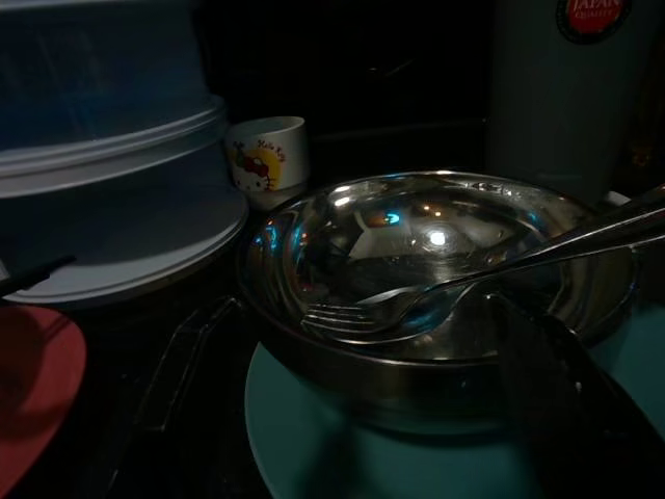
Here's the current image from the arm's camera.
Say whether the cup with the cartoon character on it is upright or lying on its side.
upright

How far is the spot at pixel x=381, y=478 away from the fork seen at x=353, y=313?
approx. 6.9 centimeters

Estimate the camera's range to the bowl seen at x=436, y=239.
approx. 23.1 centimeters

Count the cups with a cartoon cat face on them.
one

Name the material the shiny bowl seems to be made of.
metal

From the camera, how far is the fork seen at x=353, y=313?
approx. 19.5 centimeters

